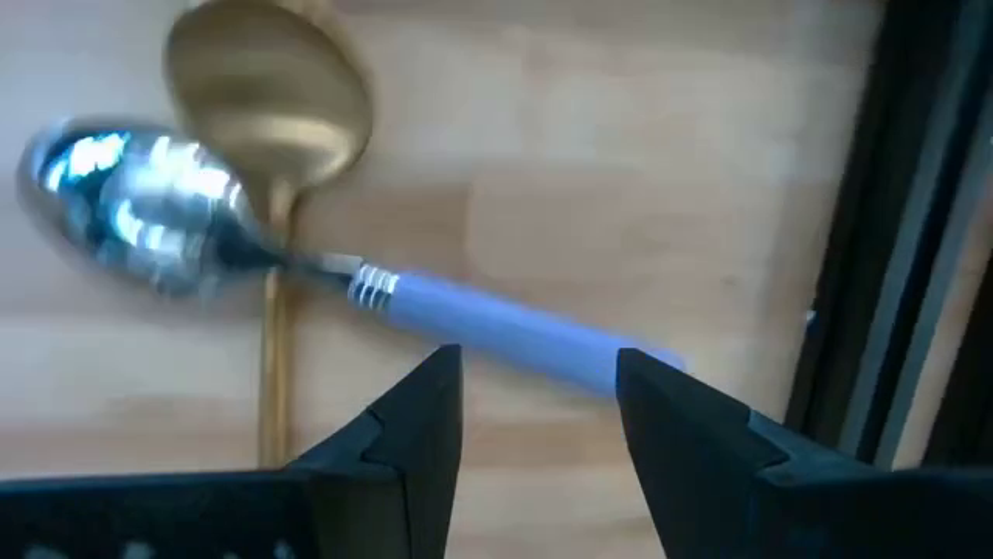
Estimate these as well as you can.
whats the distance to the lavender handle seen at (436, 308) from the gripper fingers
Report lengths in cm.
3.4
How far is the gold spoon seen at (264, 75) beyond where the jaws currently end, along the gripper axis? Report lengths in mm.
19
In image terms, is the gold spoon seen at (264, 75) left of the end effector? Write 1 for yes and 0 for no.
1
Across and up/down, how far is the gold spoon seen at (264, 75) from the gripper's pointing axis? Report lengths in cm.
6.2 to the left, 5.9 up
